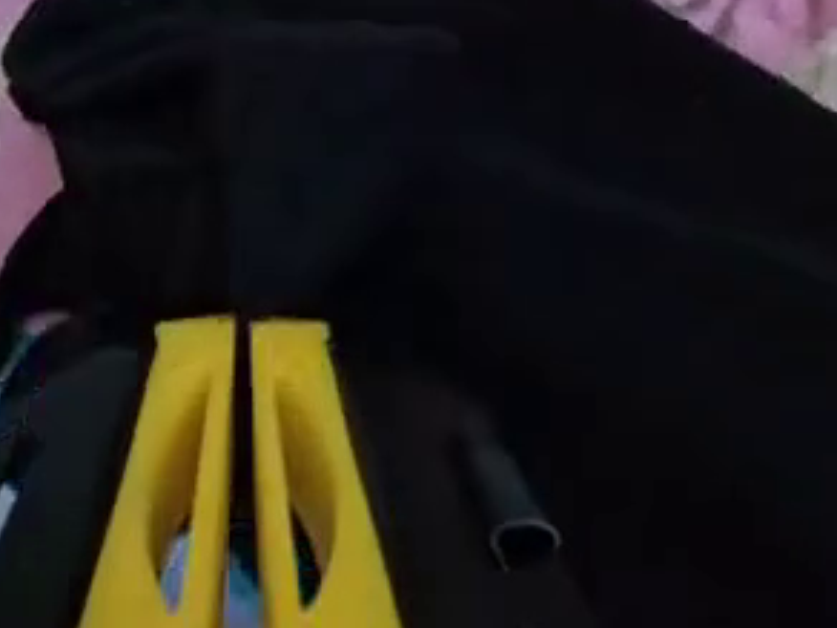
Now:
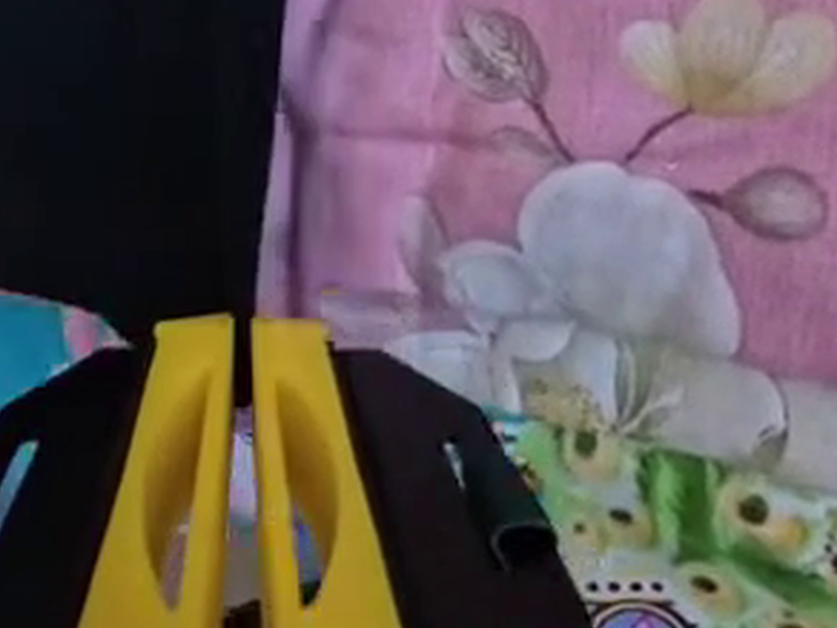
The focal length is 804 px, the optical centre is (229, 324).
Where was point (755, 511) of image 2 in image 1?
out of view
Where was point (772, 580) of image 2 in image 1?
out of view
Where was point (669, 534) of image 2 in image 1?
out of view
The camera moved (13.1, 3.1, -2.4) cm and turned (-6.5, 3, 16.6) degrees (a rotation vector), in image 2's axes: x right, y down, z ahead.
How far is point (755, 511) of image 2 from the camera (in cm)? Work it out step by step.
Match in image 1: out of view, so can't triangulate
Estimated depth ≈ 14.9 cm
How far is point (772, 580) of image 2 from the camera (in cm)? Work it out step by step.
Match in image 1: out of view, so can't triangulate
Estimated depth ≈ 15.6 cm
